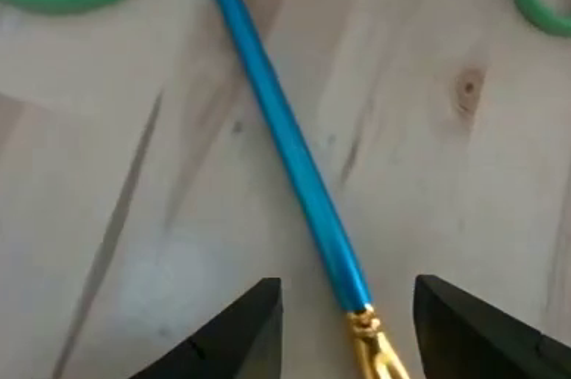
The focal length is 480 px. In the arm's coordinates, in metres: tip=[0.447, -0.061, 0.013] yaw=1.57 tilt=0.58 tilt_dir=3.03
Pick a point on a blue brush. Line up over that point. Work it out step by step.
Blue brush: pixel (284, 146)
Going straight down, the gripper lands at: (347, 310)
Offset right in the image ≈ -0.017 m
Offset up in the image ≈ 0.044 m
Image right, in the arm's axes = (cos(yaw), sin(yaw)) = (cos(1.57), sin(1.57)) = (0.001, 1.000)
Image up, in the arm's axes = (-sin(yaw), cos(yaw)) = (-1.000, 0.001)
Move = offset right * image right + offset up * image up = -0.017 * (0.001, 1.000) + 0.044 * (-1.000, 0.001) = (-0.044, -0.017) m
Goal = tip + move = (0.447, -0.061) + (-0.044, -0.017) = (0.403, -0.078) m
Distance to move = sqrt((-0.044)^2 + (-0.017)^2) = 0.047 m
Lined up before the move (within 0.02 m)? 0.047 >= 0.02, so no
